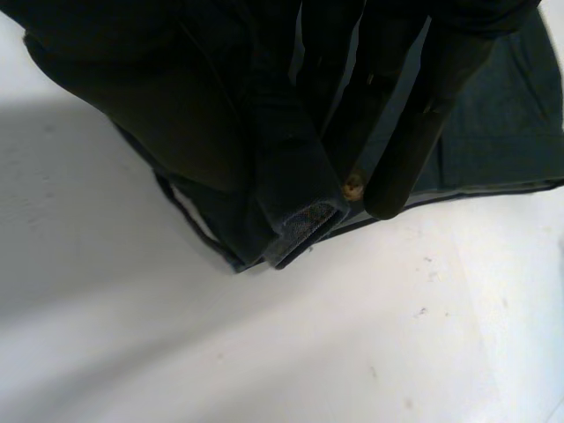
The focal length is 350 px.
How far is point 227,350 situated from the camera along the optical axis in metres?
0.16

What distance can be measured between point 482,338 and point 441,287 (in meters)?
0.06

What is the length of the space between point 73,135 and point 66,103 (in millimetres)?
14

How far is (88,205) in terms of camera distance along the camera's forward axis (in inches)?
5.63

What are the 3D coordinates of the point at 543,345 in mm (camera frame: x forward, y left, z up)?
(291, -223, -116)

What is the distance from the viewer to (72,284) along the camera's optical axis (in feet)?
0.45

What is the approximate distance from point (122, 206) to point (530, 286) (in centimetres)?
32.5

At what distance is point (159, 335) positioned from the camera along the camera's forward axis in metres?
0.15

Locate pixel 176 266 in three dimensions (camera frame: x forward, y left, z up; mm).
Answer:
(156, 46, -26)

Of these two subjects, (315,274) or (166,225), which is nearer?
(166,225)

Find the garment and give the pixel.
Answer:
[493, 131]

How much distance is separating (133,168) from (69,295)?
5.8 centimetres

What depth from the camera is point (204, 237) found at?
0.537ft

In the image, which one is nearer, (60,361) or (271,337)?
(60,361)

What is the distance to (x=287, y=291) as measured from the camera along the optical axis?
0.591ft

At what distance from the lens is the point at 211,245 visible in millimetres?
164

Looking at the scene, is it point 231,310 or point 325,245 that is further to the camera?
point 325,245

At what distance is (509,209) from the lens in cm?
29.6
